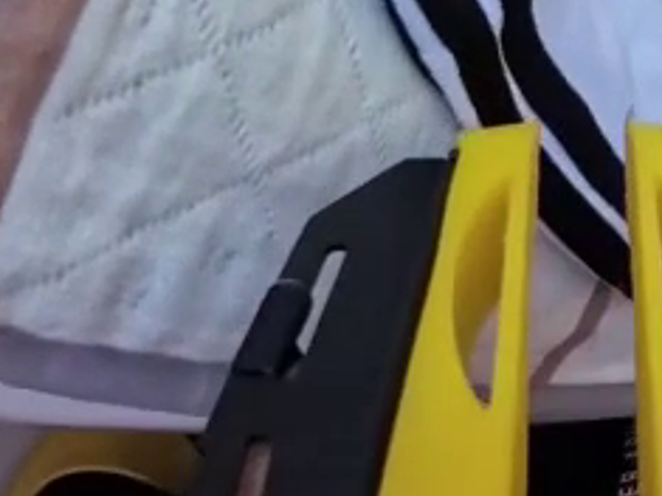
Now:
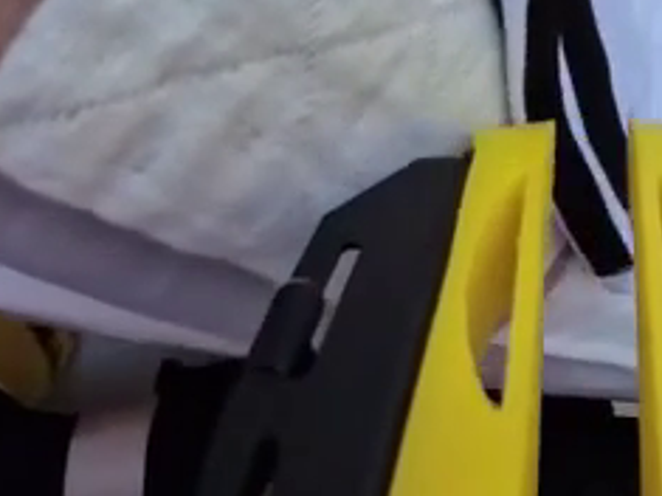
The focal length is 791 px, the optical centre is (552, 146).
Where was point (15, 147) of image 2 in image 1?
[23, 309]
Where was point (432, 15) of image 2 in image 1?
[369, 116]
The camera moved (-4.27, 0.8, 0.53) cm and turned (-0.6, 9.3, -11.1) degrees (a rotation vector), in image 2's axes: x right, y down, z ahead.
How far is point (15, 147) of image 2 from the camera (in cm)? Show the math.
In image 1: (23, 309)
Lens distortion: too large to triangulate
Depth by eye ≈ 11.1 cm
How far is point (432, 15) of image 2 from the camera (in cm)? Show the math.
In image 1: (369, 116)
Lens distortion: small
Corrected for the turn = (369, 116) rotated by (0.6, -9.3, 11.1) degrees = (239, 57)
Parallax in x = 239 − 432 = -193 px
Pixels from centre = 239 − 552 = -313 px
Depth = (focal length × move right − pixels from centre × move ahead) / parallax = (791 × (-4.27) − (-313) × 0.53) / (-193) = (-3377.57 − (-165.89)) / (-193) = -3211.68 / (-193) = 16.6 cm
